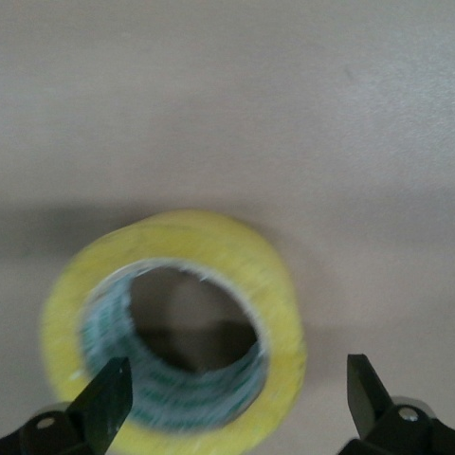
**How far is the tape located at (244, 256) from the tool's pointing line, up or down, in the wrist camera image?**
Up 0.05 meters.

